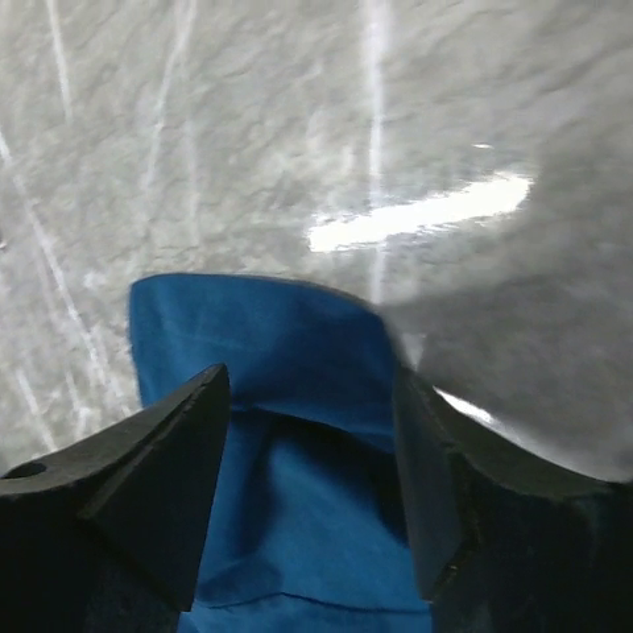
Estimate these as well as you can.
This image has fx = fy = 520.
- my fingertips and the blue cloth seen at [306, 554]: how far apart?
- Close to 8.9 cm.
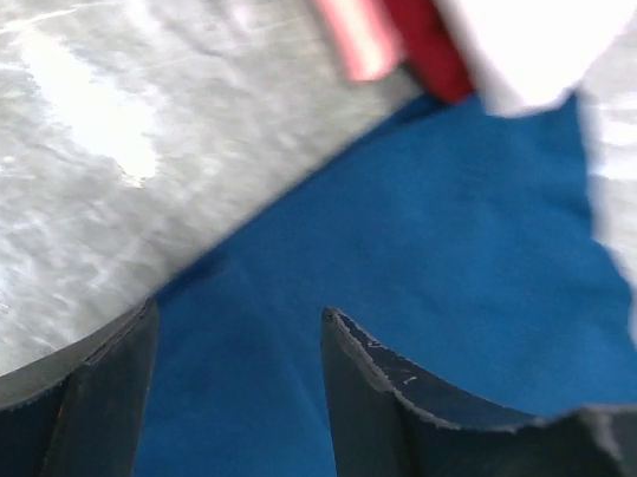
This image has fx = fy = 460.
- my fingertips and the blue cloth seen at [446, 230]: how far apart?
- Close to 15.8 cm.
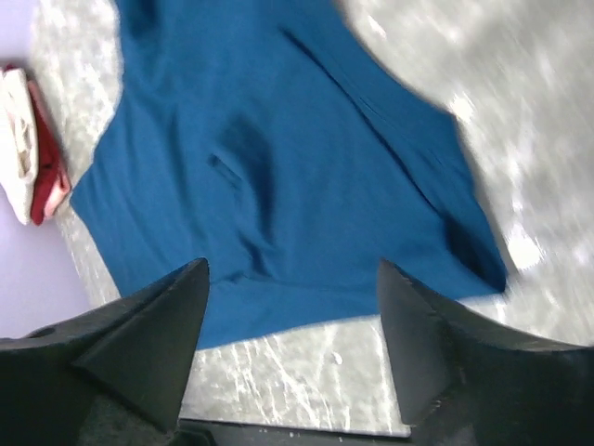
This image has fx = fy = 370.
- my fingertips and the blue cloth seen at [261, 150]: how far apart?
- Close to 17.5 cm.
